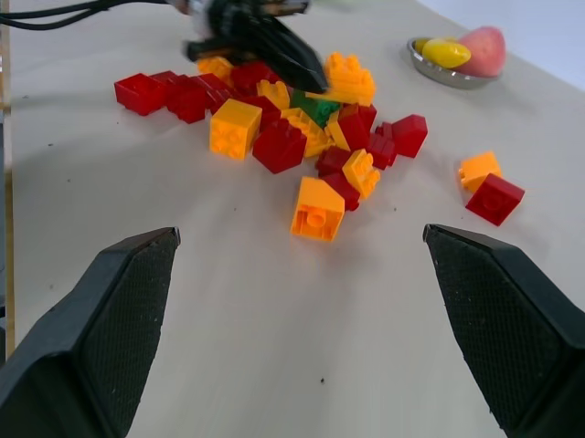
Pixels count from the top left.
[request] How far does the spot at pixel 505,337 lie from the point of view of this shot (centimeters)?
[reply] 6.9 centimeters
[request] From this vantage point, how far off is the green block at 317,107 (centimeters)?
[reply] 33.3 centimeters
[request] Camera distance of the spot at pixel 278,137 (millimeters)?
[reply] 289 millimeters
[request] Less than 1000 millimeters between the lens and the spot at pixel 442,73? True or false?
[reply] true
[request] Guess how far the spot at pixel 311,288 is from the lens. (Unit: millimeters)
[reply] 224 millimeters
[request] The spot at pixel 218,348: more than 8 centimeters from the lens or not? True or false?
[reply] true
